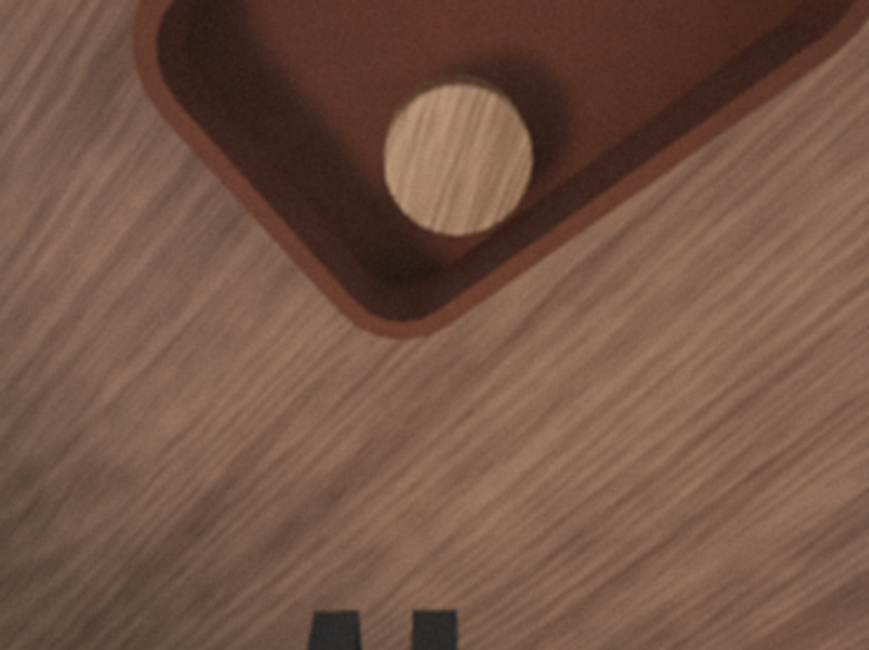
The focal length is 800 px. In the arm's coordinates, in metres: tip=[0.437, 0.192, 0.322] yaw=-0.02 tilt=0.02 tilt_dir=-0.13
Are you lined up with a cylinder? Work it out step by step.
Cylinder: pixel (458, 156)
Where the gripper would land: (408, 204)
Gap right in the image: about 0.020 m
Gap up in the image: about 0.026 m
Image right, in the arm's axes = (cos(yaw), sin(yaw)) = (cos(-0.02), sin(-0.02)) = (1.000, -0.020)
Image up, in the arm's axes = (-sin(yaw), cos(yaw)) = (0.020, 1.000)
Move = gap right * image right + gap up * image up = 0.020 * (1.000, -0.020) + 0.026 * (0.020, 1.000) = (0.021, 0.026) m
New position = tip + move = (0.437, 0.192) + (0.021, 0.026) = (0.458, 0.218) m
Length of the move = sqrt(0.021^2 + 0.026^2) = 0.033 m
Lined up (within 0.02 m)? 0.033 >= 0.02, so no
